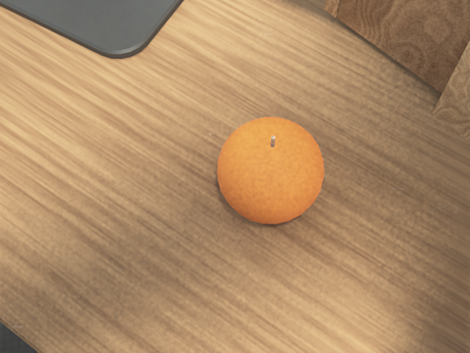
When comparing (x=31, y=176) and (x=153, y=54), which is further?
(x=153, y=54)

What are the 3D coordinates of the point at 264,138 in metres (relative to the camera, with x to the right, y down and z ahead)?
(0.017, -0.023, 0.363)

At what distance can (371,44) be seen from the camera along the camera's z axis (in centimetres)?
47.3

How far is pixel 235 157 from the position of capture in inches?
14.36

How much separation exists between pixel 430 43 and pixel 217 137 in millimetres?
162

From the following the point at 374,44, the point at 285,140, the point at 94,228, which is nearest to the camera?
the point at 285,140

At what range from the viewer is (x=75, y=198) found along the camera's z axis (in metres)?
0.42

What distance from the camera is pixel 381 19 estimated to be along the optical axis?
1.434ft

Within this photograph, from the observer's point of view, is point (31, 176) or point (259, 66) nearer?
point (31, 176)

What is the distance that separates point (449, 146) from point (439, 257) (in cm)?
8.5

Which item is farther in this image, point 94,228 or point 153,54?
point 153,54

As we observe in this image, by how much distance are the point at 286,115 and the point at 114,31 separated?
14.9 cm

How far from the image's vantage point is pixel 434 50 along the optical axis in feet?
1.37

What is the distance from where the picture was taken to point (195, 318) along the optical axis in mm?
378

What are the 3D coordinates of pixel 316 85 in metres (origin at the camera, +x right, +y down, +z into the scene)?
(0.061, -0.068, 0.456)

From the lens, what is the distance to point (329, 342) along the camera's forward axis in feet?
1.22

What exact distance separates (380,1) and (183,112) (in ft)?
0.53

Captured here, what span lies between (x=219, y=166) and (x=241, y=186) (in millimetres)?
25

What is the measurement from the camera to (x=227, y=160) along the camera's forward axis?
0.37 meters

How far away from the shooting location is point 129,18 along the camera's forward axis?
0.47 meters

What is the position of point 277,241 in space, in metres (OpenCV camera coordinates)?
(0.028, 0.043, 0.400)

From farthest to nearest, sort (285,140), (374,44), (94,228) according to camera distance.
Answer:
(374,44), (94,228), (285,140)

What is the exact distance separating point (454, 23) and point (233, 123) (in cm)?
16.3
